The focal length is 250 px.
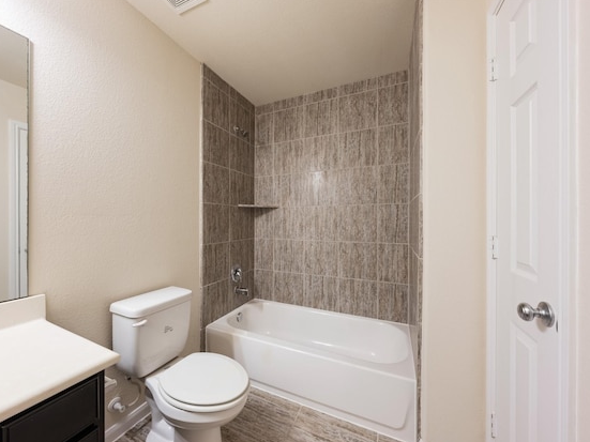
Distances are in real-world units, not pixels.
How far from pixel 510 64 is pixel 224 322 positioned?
88.0 inches

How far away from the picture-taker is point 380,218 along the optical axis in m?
2.23

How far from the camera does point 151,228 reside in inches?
59.7

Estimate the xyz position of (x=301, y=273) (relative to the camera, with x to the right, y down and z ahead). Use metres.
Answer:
(0.05, 0.52, 2.50)

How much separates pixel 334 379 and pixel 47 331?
146 centimetres

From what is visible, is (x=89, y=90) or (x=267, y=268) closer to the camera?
(x=89, y=90)

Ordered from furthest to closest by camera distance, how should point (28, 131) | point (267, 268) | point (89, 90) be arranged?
1. point (267, 268)
2. point (89, 90)
3. point (28, 131)

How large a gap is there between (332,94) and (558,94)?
6.17 feet

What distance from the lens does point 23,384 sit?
23.2 inches

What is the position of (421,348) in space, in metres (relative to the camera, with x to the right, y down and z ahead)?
(0.61, 0.63, 1.29)

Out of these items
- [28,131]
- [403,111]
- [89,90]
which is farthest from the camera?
[403,111]

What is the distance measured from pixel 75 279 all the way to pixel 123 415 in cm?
86

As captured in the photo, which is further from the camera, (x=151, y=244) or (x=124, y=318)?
(x=151, y=244)

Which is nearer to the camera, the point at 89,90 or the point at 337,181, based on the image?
the point at 89,90

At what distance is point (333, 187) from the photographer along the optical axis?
238cm

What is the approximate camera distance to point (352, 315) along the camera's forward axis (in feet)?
7.56

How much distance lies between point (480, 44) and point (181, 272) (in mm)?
2065

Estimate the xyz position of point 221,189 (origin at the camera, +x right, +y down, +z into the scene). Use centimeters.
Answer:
(-64, -27, 213)

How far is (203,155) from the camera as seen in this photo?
6.29ft

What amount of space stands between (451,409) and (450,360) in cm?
23

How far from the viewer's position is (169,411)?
106 cm

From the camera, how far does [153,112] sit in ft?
5.01

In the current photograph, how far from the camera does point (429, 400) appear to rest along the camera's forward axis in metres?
1.26
